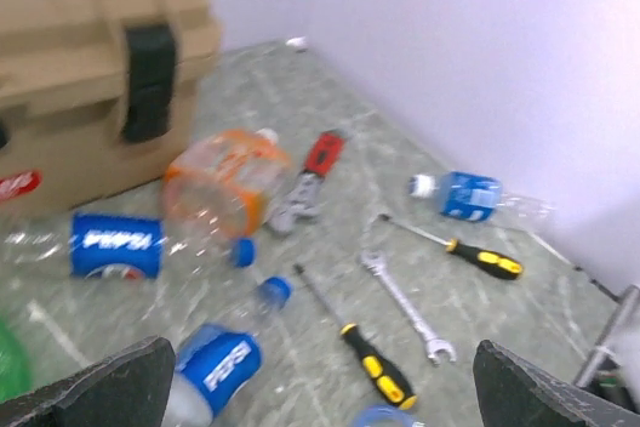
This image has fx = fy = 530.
Would you agree or disagree with calling it a mistake to say the blue cap at pixel (243, 254) is right of the gripper from the camera's view? agree
If the tan toolbox at pixel (13, 96) slid sideways at a constant speed, which way, left or right, would get it out of the photo later? right
From the wrist camera's view, if the gripper slides left, is it moving away from or toward the blue cap at pixel (243, 254)? toward
